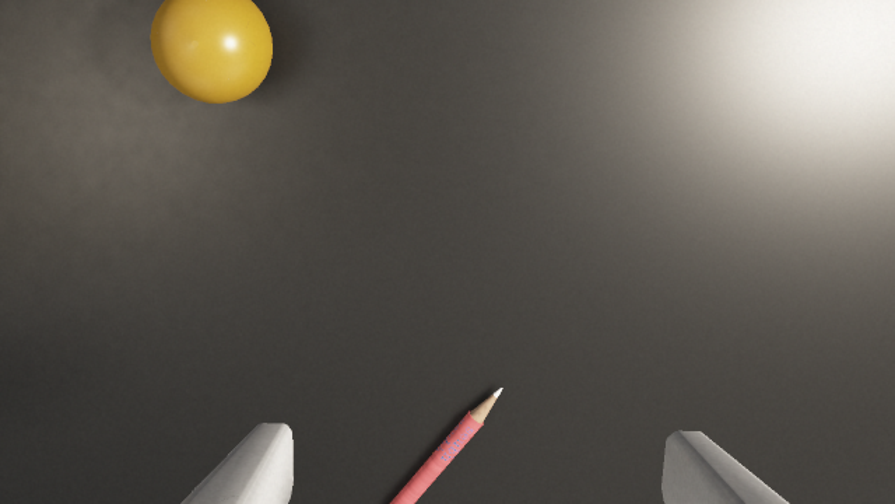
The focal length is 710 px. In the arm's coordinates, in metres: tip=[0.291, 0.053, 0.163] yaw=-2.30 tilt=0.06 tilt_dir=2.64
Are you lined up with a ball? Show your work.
Ball: pixel (211, 48)
Going straight down, the gripper lands at: (450, 242)
Error right in the picture ≈ -0.080 m
Error up in the picture ≈ 0.073 m
Picture right, in the arm's axes = (cos(yaw), sin(yaw)) = (cos(-2.30), sin(-2.30)) = (-0.666, -0.746)
Picture up, in the arm's axes = (-sin(yaw), cos(yaw)) = (0.746, -0.666)
Move = error right × picture right + error up × picture up = -0.080 × (-0.666, -0.746) + 0.073 × (0.746, -0.666) = (0.108, 0.011) m
Goal = tip + move = (0.291, 0.053) + (0.108, 0.011) = (0.399, 0.064) m
Length of the move = √(0.108² + 0.011²) = 0.109 m
Lined up (within 0.02 m)? 0.109 ≥ 0.02, so no
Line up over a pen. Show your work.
Pen: pixel (445, 452)
Going straight down, the gripper lands at: (450, 242)
Error right in the picture ≈ 0.000 m
Error up in the picture ≈ -0.090 m
Picture right, in the arm's axes = (cos(yaw), sin(yaw)) = (cos(-2.30), sin(-2.30)) = (-0.666, -0.746)
Picture up, in the arm's axes = (-sin(yaw), cos(yaw)) = (0.746, -0.666)
Move = error right × picture right + error up × picture up = 0.000 × (-0.666, -0.746) + (-0.090) × (0.746, -0.666) = (-0.067, 0.060) m
Goal = tip + move = (0.291, 0.053) + (-0.067, 0.060) = (0.224, 0.113) m
Length of the move = √((-0.067)² + 0.060²) = 0.090 m
Already lined up (within 0.02 m)? 0.090 ≥ 0.02, so no
